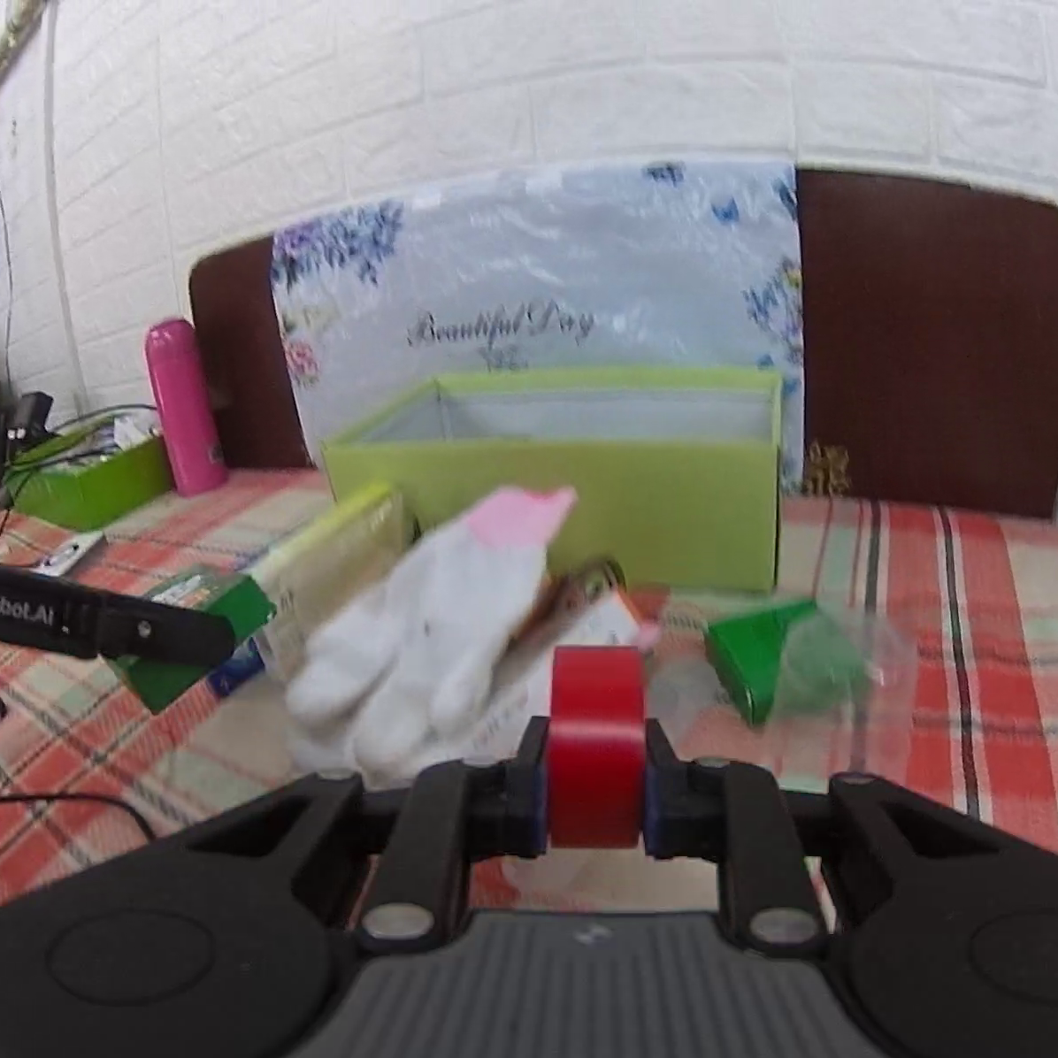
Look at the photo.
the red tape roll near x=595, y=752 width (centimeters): 1.7
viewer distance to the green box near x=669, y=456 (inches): 13.0
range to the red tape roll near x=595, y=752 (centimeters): 11.1
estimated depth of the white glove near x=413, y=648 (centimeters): 23.7
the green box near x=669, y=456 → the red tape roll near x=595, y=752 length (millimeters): 240
